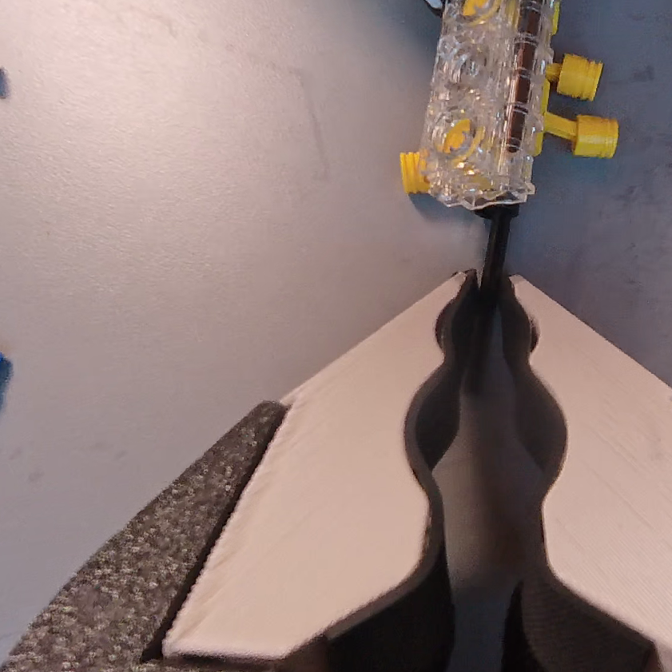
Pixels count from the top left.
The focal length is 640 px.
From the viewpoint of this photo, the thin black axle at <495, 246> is 15 centimetres away.
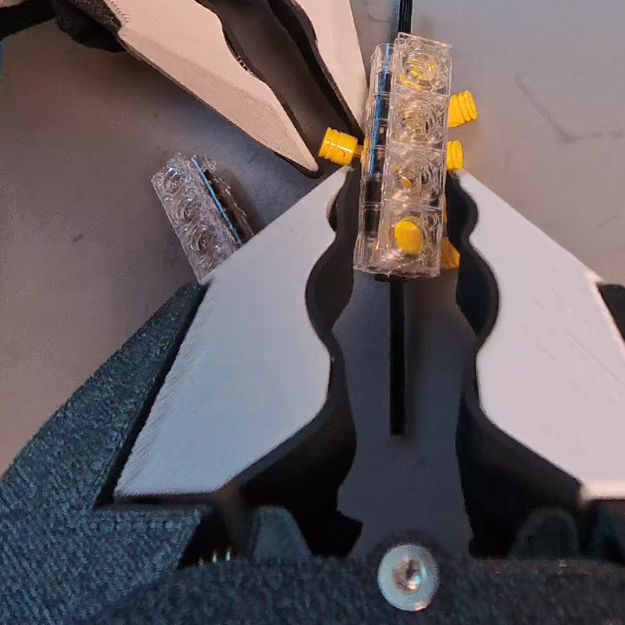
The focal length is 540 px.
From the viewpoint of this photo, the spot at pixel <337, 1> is 15 centimetres away.
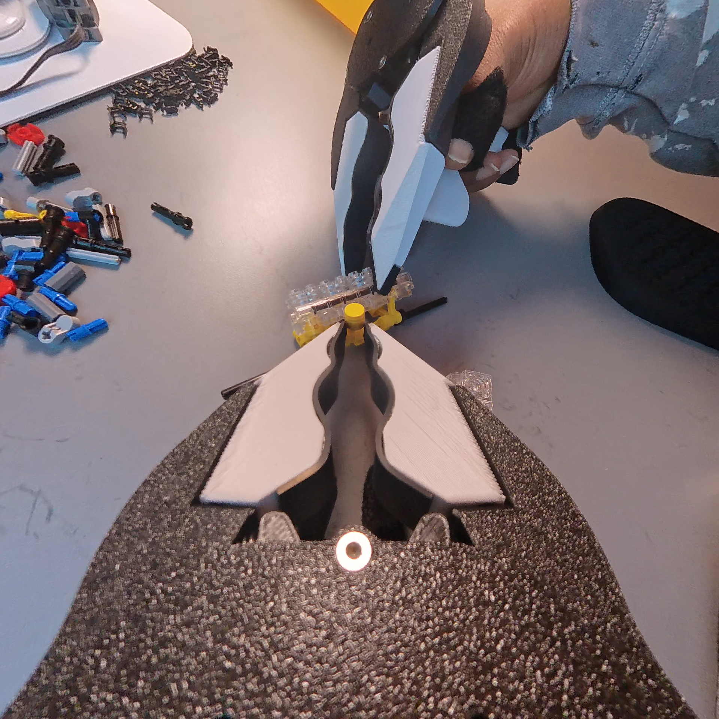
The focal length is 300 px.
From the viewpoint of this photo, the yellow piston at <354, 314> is 14 centimetres away.
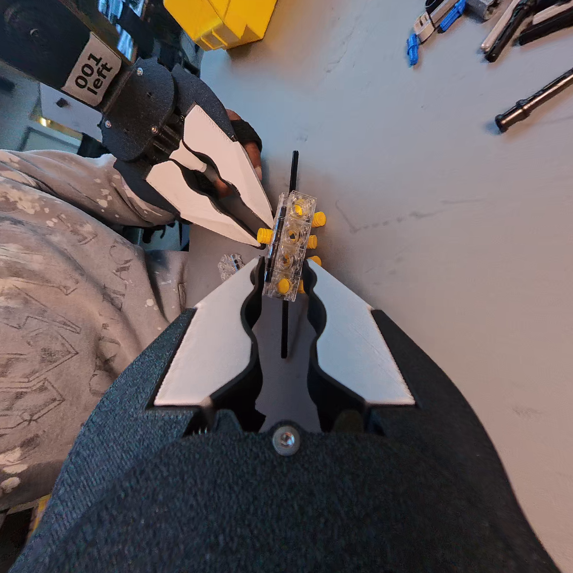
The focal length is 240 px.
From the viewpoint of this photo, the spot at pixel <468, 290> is 10 centimetres away.
